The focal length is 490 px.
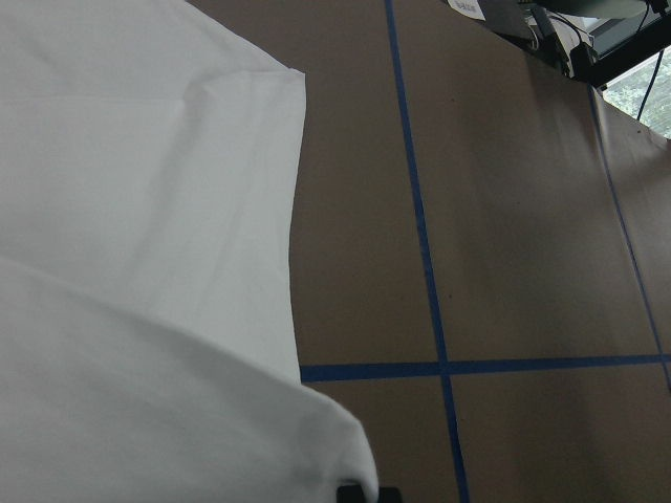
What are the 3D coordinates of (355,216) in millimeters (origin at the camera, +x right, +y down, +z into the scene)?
(15, -28, 361)

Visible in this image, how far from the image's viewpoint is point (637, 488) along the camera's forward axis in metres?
0.476

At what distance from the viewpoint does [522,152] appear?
0.551 meters

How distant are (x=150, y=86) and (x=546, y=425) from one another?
0.405m

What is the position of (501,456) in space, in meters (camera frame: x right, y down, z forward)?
(0.127, 0.155, 0.374)

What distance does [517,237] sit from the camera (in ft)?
1.597

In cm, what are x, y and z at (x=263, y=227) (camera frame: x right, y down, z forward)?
(-4.5, -1.7, 30.5)

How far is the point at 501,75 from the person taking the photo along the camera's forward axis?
1.902 feet

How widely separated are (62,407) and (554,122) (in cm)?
62.8

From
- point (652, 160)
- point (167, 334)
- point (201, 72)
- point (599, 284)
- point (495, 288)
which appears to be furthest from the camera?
point (652, 160)

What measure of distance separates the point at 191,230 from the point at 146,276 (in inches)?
1.48

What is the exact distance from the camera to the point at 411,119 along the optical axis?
17.40 inches

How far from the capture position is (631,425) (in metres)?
0.506

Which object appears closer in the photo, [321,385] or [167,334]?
[167,334]

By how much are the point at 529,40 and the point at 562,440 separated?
620 mm

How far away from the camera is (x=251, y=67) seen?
345 millimetres

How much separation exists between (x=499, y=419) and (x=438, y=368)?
7.3cm

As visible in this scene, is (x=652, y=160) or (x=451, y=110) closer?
(x=451, y=110)

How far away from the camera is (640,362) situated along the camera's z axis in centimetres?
56.3

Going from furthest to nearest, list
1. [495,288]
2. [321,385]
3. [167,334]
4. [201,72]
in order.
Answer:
1. [495,288]
2. [201,72]
3. [321,385]
4. [167,334]

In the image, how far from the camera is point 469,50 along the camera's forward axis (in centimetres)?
55.1

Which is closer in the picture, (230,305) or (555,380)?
(230,305)

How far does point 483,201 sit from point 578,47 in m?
0.727
